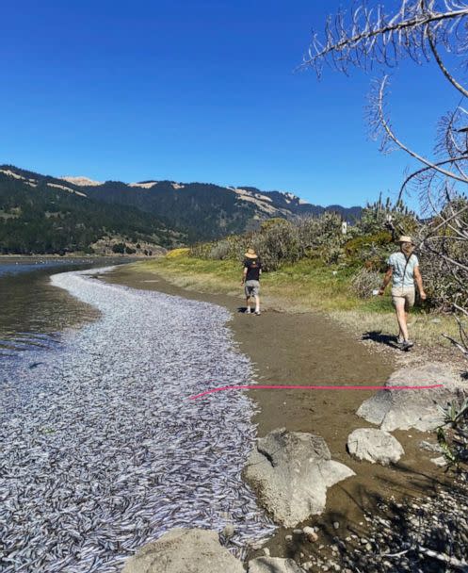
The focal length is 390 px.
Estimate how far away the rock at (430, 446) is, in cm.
637.9
